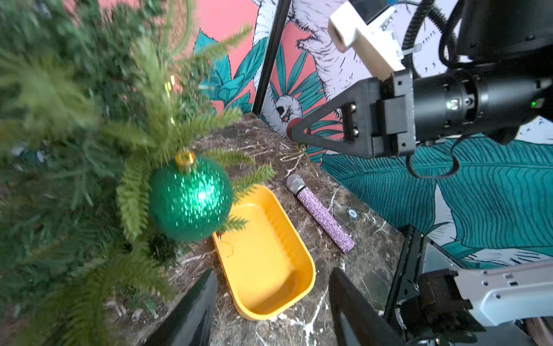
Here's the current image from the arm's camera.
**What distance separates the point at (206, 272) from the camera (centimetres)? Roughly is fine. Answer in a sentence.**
From the lens, the point at (206, 272) is about 9 centimetres away.

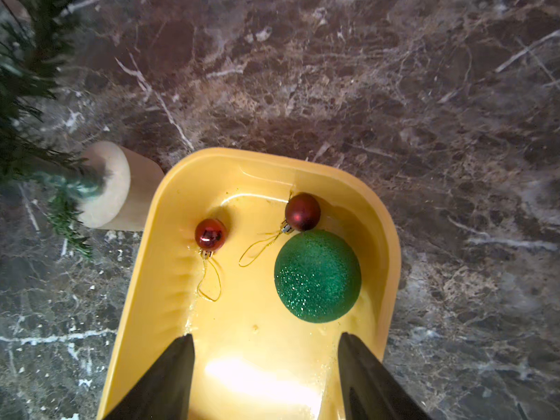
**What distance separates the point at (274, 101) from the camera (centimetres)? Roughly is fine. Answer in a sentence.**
From the lens, the point at (274, 101) is about 23 centimetres away.

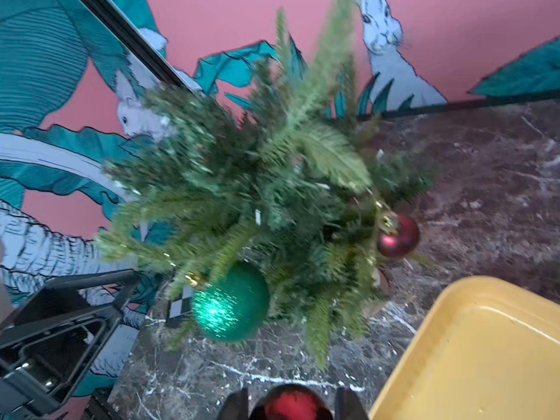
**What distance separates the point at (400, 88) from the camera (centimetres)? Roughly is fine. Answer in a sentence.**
From the lens, the point at (400, 88) is about 59 centimetres away.

